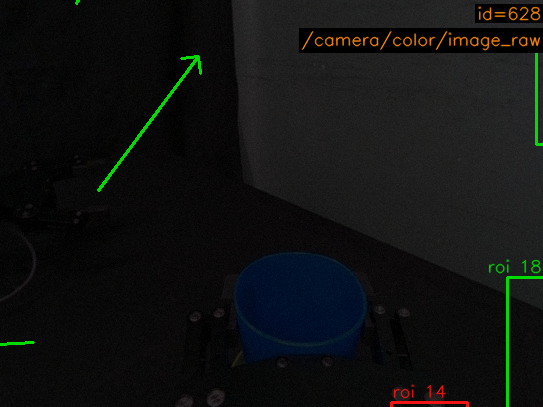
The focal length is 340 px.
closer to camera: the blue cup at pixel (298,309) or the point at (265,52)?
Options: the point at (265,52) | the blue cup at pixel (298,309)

the blue cup at pixel (298,309)

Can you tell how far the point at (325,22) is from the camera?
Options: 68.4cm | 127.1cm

68.4cm

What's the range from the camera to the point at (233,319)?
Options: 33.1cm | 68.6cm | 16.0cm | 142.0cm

16.0cm

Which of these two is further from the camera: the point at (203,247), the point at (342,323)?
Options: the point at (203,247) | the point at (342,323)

the point at (203,247)

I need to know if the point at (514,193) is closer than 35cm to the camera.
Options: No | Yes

No

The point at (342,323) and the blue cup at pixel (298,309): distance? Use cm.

2.7cm

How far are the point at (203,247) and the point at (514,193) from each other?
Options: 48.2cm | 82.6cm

48.2cm

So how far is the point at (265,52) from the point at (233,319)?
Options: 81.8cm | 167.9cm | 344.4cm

81.8cm

